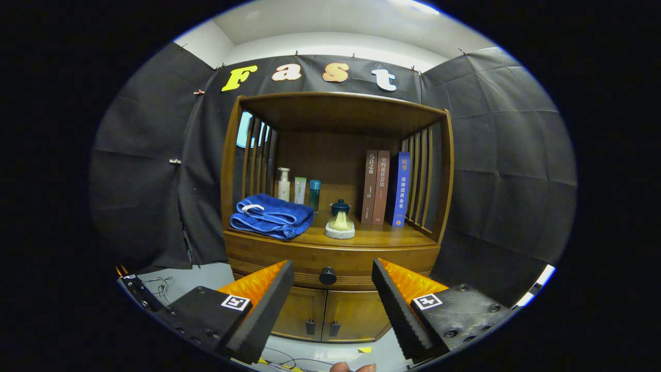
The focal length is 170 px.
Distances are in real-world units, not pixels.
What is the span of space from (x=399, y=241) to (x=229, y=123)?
1.753ft

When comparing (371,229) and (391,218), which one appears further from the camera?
(391,218)

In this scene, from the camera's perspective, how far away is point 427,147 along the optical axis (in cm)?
43.9

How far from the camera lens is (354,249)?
1.136 ft

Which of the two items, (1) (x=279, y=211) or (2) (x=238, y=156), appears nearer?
(1) (x=279, y=211)

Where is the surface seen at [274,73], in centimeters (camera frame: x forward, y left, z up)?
(93.8, 47.5, 108.2)

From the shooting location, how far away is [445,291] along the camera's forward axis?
2.45 inches

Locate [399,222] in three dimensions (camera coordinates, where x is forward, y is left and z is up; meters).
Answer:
(0.511, -0.211, -0.112)

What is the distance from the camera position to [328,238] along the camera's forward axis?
38.6 cm

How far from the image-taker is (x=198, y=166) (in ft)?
3.004

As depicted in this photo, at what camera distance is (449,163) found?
336 mm

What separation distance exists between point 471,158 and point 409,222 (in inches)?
24.18

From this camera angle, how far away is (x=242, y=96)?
0.325 metres

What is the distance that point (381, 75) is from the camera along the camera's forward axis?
3.267 ft

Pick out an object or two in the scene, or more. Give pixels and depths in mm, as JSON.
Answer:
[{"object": "brown wooden cabinet", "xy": [335, 248], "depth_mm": 348}, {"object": "countertop", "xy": [382, 237], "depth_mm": 405}]

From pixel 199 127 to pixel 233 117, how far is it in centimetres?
104.0

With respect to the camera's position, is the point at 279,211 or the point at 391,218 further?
the point at 391,218

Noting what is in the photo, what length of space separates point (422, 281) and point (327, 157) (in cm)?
63.8
